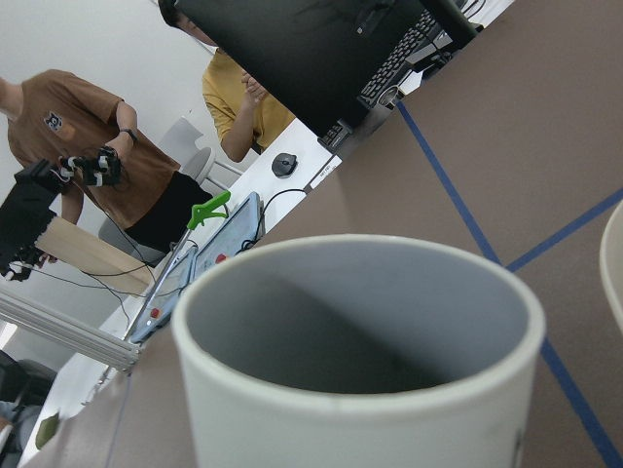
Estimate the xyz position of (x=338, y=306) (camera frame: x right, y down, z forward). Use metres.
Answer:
(0.008, 0.024, 0.146)

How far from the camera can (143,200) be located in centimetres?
189.1

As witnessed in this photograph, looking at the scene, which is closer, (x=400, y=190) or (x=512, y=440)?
(x=512, y=440)

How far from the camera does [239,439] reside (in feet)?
0.28

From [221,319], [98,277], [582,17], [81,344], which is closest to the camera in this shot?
[221,319]

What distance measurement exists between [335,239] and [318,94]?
2.248 ft

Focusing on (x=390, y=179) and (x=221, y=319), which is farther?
(x=390, y=179)

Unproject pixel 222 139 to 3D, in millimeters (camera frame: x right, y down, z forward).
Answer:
(-341, -350, 1703)

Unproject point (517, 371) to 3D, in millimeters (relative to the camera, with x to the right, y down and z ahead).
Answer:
(43, 29, 95)

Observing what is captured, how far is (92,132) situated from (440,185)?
68.07 inches

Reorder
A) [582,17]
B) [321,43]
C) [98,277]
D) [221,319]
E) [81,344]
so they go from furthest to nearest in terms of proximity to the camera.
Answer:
[98,277] > [81,344] > [321,43] > [582,17] > [221,319]

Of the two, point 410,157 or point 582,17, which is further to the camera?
point 410,157

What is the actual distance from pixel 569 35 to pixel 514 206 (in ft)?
0.75

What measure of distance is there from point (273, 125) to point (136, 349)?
915mm

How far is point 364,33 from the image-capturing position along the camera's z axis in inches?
30.33

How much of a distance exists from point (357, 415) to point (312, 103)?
0.75 meters

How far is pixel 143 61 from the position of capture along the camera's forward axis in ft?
8.04

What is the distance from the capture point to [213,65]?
1.65 meters

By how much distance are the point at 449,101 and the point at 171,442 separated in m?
0.68

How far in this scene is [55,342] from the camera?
0.94m

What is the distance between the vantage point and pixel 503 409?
91mm

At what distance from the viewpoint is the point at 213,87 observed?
5.458 ft

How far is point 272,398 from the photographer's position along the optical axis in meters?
0.08
